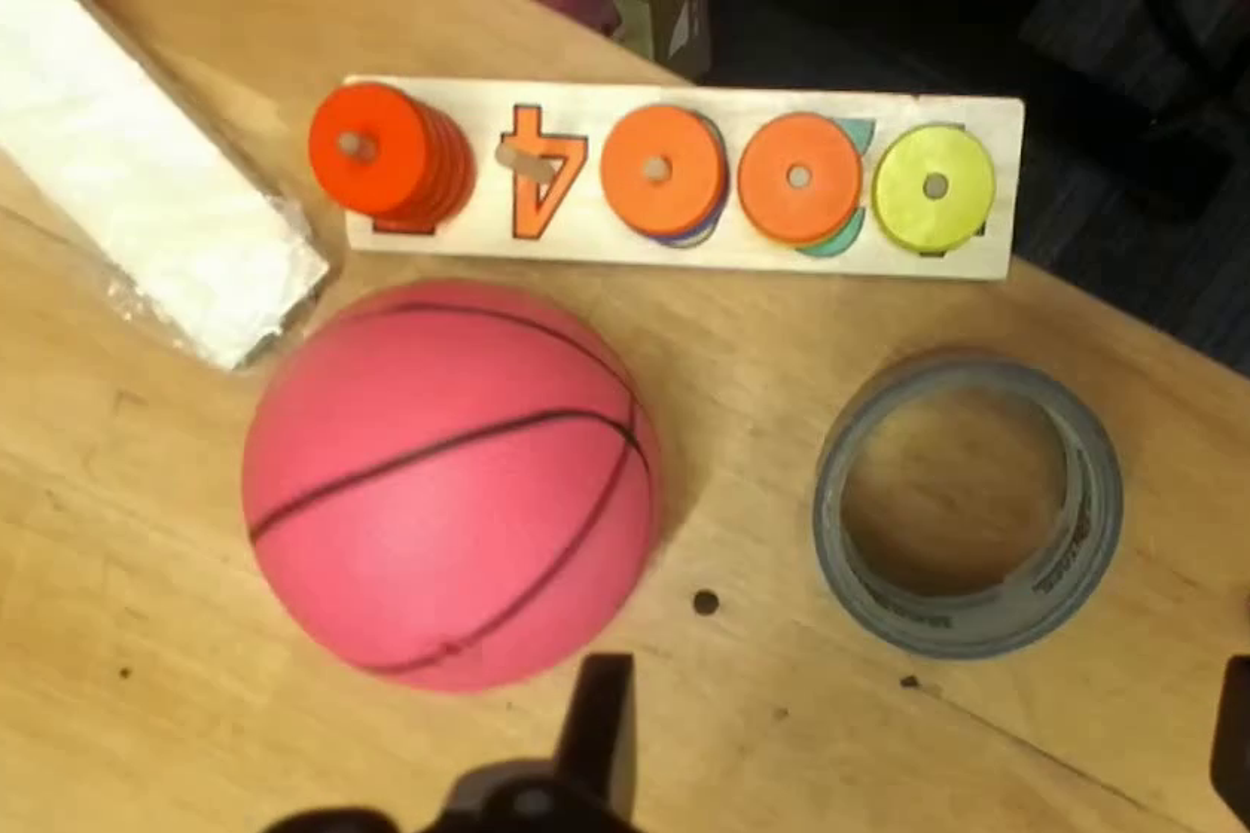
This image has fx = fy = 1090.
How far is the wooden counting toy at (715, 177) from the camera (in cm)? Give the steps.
True size ≈ 20.8 cm
Edge pixels: (312, 162), (1013, 189)
Size in the image = √((1013 - 312)² + (189 - 162)²) = 702 px
Distance = focal length · true size / size in the image = 1090 · 20.8 / 702 = 32.3 cm
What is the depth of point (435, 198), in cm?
33.2
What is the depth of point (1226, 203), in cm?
115.9
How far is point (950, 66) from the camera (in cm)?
112.6
